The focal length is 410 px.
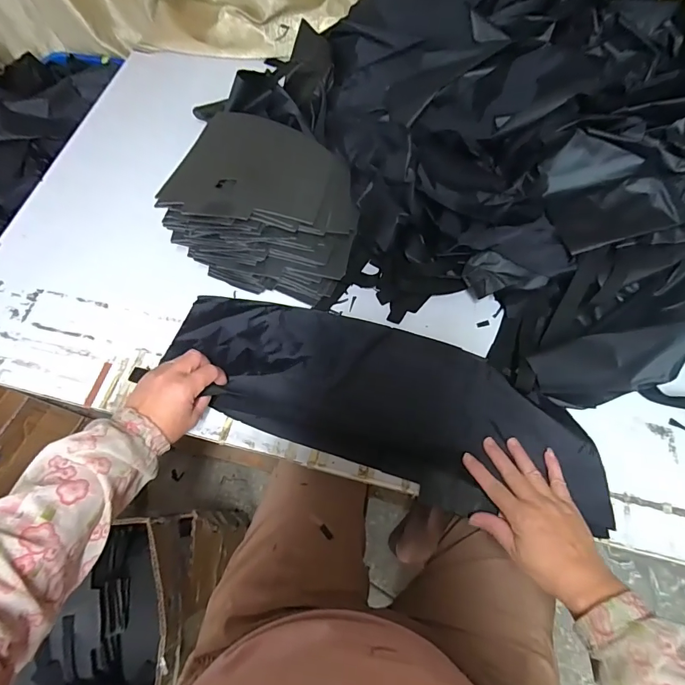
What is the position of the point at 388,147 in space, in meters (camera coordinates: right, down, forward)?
(0.063, -0.267, 0.561)

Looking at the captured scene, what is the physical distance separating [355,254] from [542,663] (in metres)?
0.550

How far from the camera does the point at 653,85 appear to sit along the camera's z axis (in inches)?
20.45

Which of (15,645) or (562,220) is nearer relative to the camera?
(15,645)

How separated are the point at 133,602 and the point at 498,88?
1.125 metres

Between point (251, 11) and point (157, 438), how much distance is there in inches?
33.26

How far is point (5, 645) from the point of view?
0.287 m

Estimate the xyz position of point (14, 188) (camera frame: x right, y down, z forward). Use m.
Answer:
(-0.699, -0.329, 0.872)

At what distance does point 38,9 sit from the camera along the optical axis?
0.939 meters

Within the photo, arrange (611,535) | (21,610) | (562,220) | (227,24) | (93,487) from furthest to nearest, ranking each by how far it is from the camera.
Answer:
(227,24) → (562,220) → (611,535) → (93,487) → (21,610)

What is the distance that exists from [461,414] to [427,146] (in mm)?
360

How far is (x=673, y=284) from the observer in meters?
0.538

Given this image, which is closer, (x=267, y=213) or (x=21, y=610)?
(x=21, y=610)

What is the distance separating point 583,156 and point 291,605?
2.230ft

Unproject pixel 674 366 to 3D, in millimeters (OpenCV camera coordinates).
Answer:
(405, 29, 498)

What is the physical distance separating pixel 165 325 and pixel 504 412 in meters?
0.468

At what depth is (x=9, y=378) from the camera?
1.817 ft

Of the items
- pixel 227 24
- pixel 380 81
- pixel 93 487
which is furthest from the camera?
pixel 227 24

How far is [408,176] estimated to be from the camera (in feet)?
1.730

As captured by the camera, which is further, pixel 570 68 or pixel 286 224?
pixel 570 68

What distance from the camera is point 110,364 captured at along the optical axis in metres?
0.558

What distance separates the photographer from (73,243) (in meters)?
0.704

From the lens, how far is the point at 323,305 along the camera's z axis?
582 mm
